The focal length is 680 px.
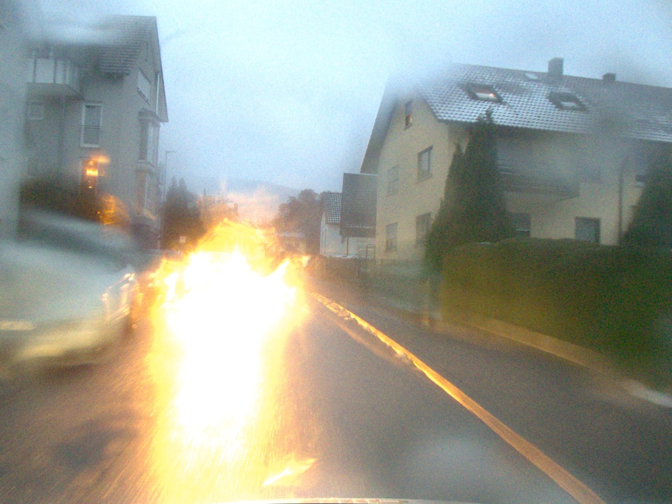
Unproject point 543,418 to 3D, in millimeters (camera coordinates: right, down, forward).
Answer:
(1872, 1438, 6188)

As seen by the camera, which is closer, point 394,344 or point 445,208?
point 394,344

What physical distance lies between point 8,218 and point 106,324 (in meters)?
8.54

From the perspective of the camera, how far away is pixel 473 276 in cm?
1483

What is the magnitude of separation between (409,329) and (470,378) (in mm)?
5160

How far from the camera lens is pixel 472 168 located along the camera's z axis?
22.4 metres

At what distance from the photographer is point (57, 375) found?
8949mm

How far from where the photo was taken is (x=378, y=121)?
3586cm

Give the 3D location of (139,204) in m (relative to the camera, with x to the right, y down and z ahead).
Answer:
(-11.24, -2.60, 38.50)

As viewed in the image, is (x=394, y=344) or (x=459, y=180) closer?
(x=394, y=344)

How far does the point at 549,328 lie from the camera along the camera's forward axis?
1105 centimetres

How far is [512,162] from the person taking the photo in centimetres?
2877

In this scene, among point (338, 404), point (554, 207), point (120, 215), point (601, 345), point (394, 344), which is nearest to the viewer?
point (338, 404)

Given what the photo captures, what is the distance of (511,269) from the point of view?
1253 cm

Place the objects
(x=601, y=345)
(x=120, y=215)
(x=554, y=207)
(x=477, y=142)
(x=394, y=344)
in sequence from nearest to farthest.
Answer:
(x=601, y=345), (x=394, y=344), (x=477, y=142), (x=554, y=207), (x=120, y=215)

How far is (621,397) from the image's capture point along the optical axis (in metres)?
7.43

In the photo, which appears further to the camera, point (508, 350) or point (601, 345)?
point (508, 350)

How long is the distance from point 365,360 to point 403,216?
2390 centimetres

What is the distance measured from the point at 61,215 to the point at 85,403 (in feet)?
44.6

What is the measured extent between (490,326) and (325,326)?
3.43m

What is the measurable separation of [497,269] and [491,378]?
523 cm

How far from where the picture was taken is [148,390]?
754 centimetres

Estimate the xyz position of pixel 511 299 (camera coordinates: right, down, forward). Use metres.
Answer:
(3.25, 0.84, 12.64)
